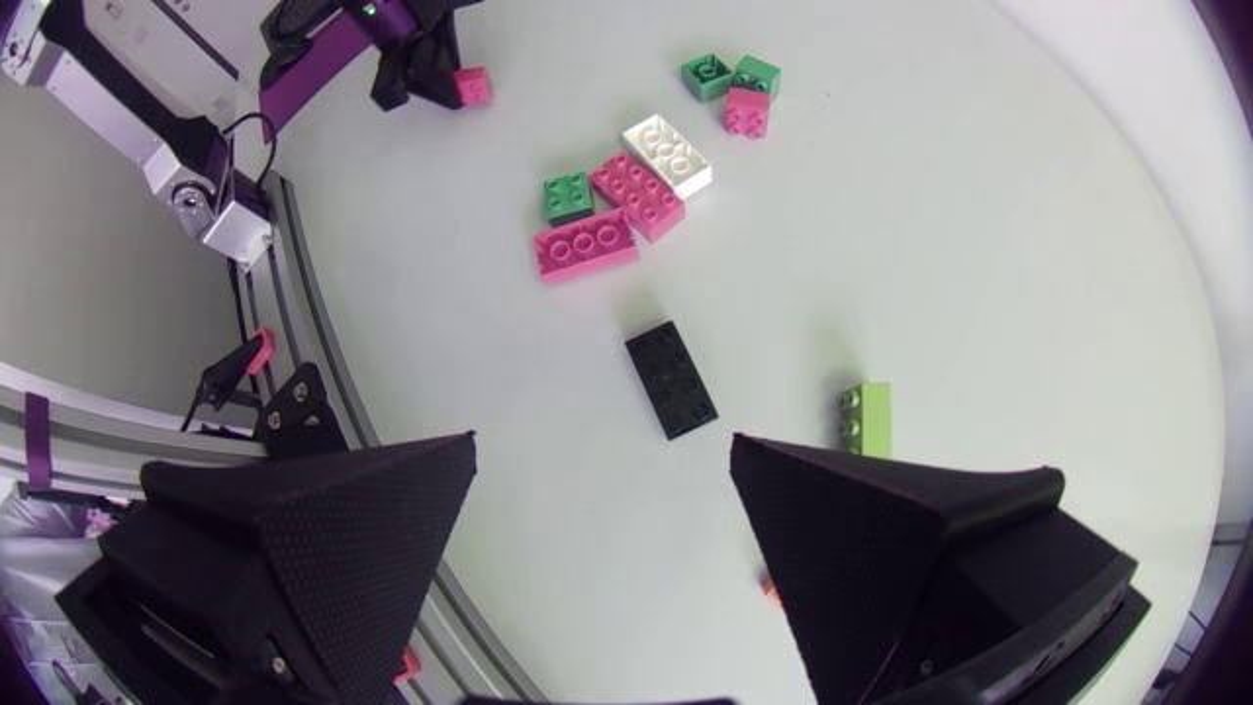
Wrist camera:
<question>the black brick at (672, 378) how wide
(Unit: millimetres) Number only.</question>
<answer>32</answer>
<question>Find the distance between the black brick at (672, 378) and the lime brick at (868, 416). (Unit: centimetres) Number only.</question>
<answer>11.4</answer>
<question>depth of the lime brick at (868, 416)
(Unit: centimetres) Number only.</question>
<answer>21.0</answer>
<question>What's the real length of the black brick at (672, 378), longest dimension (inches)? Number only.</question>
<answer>2.5</answer>
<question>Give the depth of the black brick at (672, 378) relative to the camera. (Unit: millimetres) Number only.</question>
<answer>250</answer>
